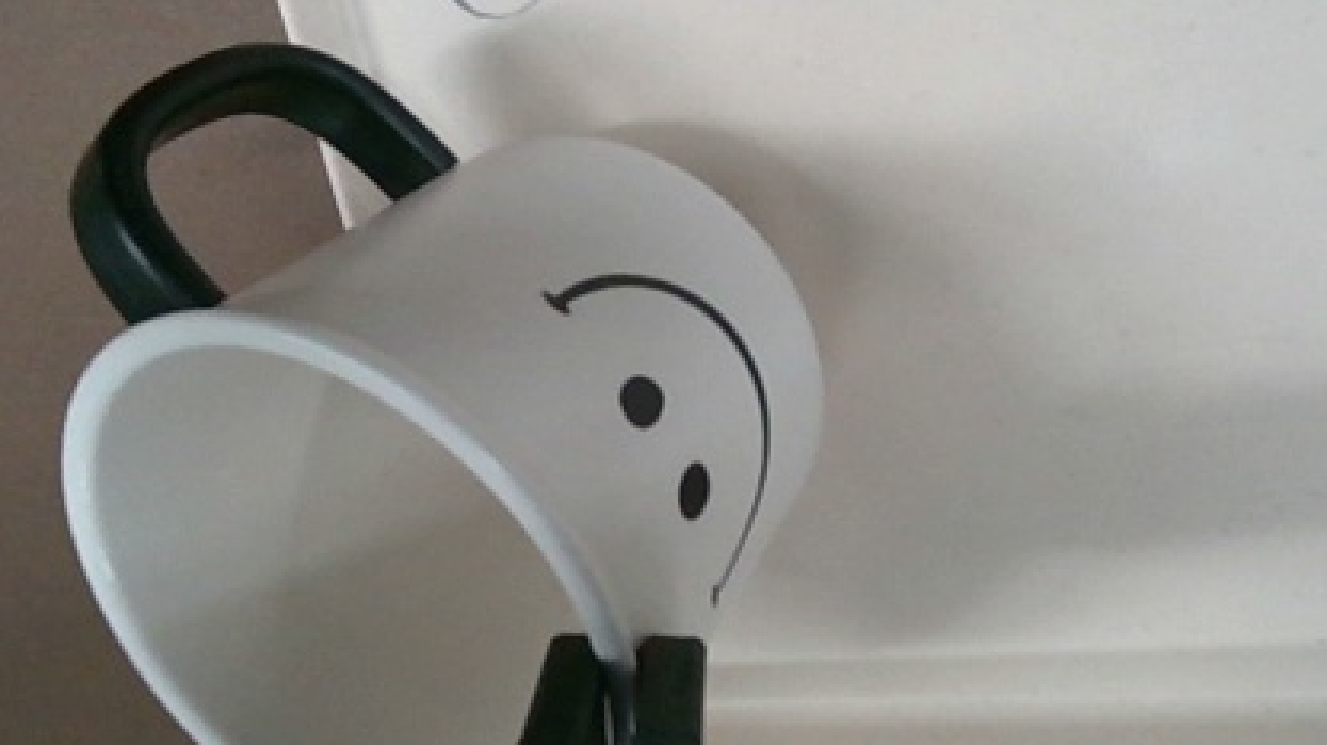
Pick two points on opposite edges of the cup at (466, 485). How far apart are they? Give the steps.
Physical size: about 9.6 cm
Edge pixels: (86, 371), (751, 571)
Size in pixels = sqrt((751 - 86)^2 + (571 - 371)^2) = 694 px
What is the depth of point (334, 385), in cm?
20.6
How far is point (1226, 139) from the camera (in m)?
0.199
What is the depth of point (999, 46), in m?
0.205
